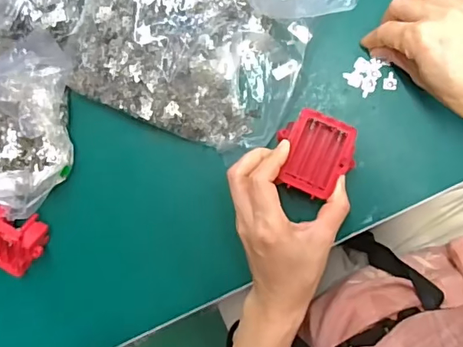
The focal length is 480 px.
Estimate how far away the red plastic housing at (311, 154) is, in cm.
39.7
